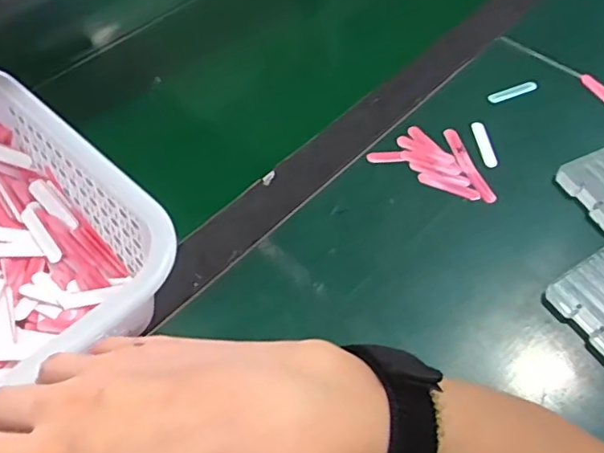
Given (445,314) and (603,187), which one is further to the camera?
(603,187)

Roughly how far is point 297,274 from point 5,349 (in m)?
0.190

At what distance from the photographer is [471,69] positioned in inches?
20.09

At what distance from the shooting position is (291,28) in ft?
7.180

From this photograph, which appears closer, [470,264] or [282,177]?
[470,264]

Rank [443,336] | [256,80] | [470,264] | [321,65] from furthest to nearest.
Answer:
[256,80] → [321,65] → [470,264] → [443,336]

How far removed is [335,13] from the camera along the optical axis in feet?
6.532

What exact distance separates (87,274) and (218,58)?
2254 millimetres

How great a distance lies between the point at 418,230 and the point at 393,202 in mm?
30

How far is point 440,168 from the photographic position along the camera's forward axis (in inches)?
17.44

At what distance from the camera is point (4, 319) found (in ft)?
1.135

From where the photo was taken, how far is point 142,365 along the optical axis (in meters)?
0.181

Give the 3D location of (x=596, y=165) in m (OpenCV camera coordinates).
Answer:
(0.221, -0.046, 0.411)

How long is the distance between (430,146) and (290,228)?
138mm

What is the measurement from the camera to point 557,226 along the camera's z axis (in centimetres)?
40.6

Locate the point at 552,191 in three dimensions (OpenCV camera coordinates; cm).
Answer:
(19.3, -2.7, 42.2)

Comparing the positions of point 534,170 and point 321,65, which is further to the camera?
point 321,65

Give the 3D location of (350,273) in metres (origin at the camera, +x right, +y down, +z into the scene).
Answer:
(0.035, 0.034, 0.392)

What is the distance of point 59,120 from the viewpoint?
1.249ft

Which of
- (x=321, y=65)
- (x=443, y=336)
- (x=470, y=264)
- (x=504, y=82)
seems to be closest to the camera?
(x=443, y=336)

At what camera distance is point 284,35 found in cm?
219.3

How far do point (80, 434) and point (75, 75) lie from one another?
130.0 centimetres
